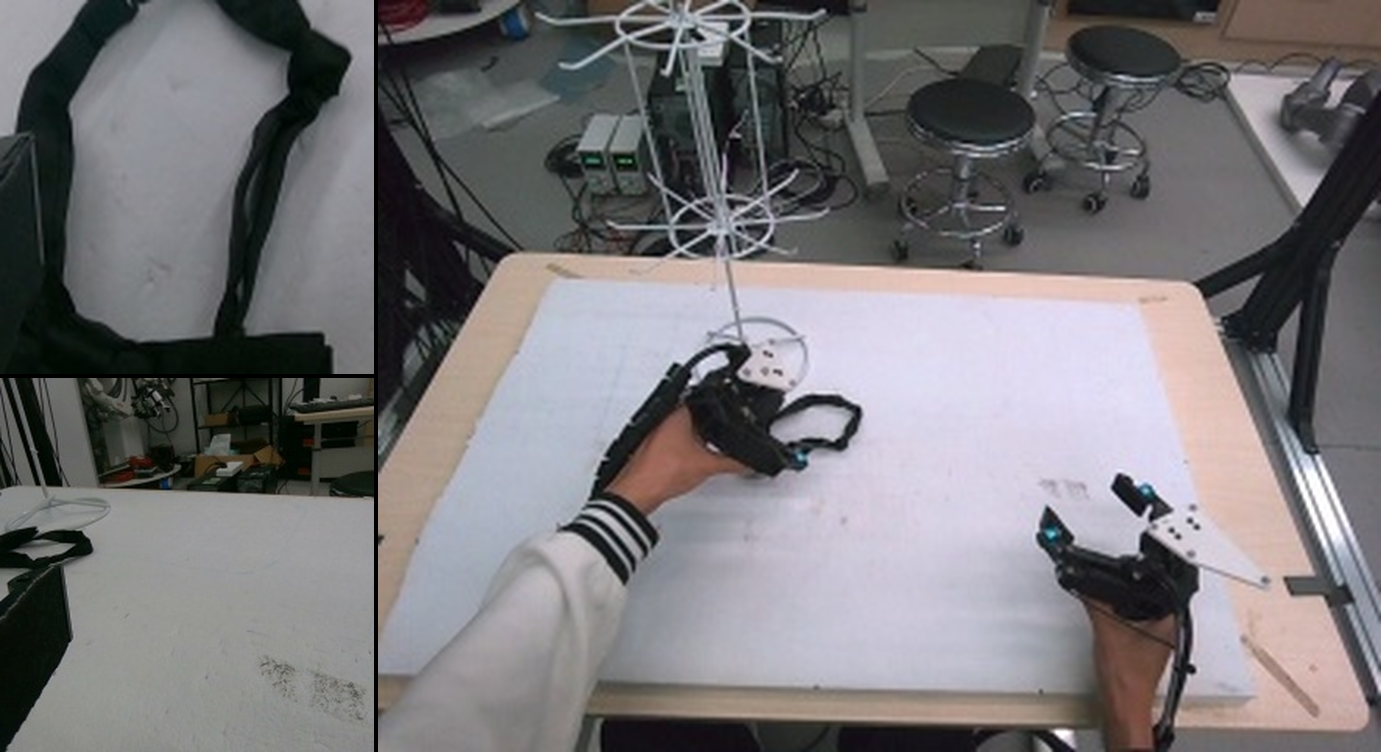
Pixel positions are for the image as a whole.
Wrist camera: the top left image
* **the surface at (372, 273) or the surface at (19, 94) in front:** The surface at (372, 273).
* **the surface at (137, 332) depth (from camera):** 152 millimetres.
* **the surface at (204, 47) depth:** 173 millimetres.
